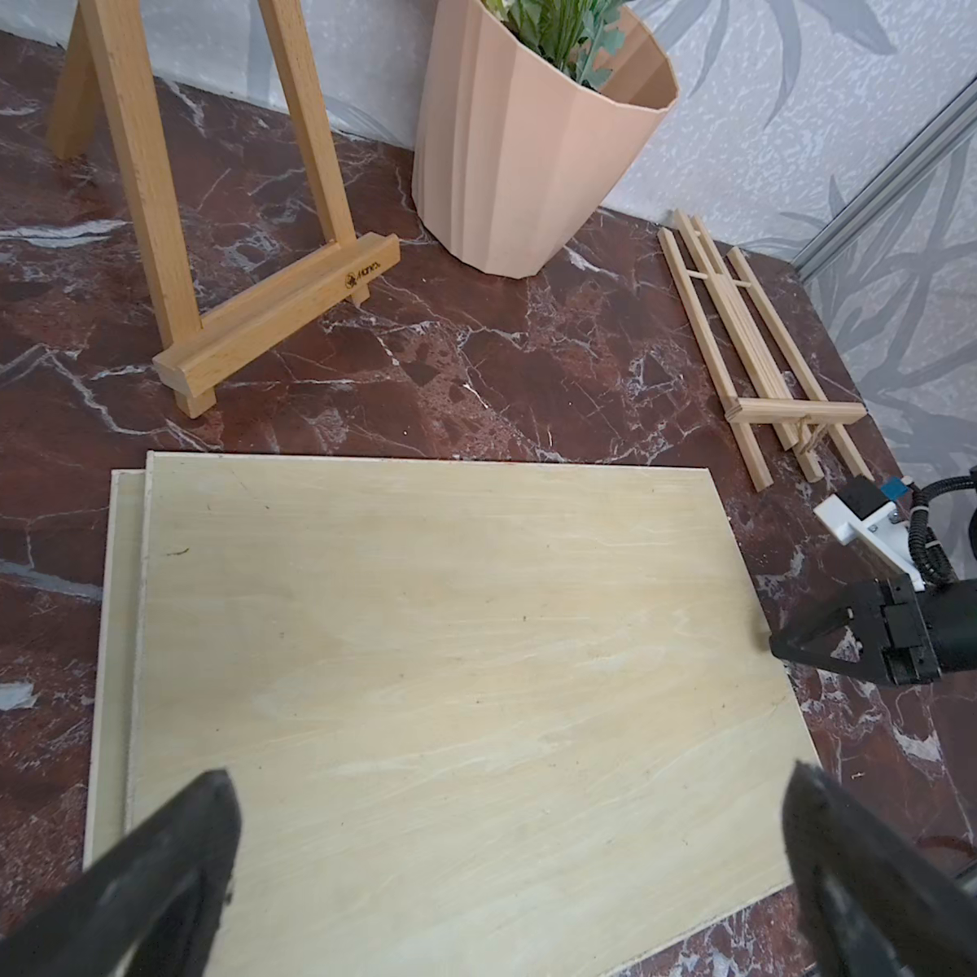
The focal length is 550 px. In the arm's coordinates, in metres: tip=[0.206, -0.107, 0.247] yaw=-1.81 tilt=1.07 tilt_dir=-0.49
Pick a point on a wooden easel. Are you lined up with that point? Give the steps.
Wooden easel: at (210, 343)
Spot straight below the gripper: (312, 826)
Error right in the picture ≈ -0.103 m
Error up in the picture ≈ 0.221 m
Picture right, in the arm's axes = (cos(yaw), sin(yaw)) = (cos(-1.81), sin(-1.81)) = (-0.237, -0.972)
Picture up, in the arm's axes = (-sin(yaw), cos(yaw)) = (0.972, -0.237)
Move = error right · picture right + error up · picture up = -0.103 · (-0.237, -0.972) + 0.221 · (0.972, -0.237) = (0.239, 0.048) m
New position = tip + move = (0.206, -0.107) + (0.239, 0.048) = (0.445, -0.059) m
Length of the move = √(0.239² + 0.048²) = 0.244 m
Lined up (within 0.02 m)? 0.244 ≥ 0.02, so no
